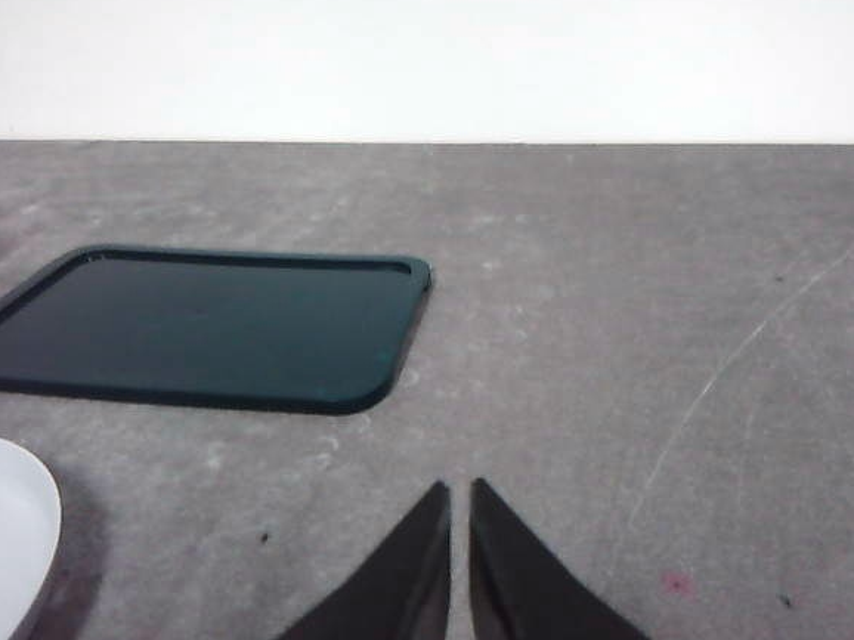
Along the gripper's pointing direction, would the white plate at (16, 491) lie beyond a 200 mm advance? Answer yes or no. -> No
Is the white plate located at the right of the gripper, in this picture? Answer yes or no. -> No
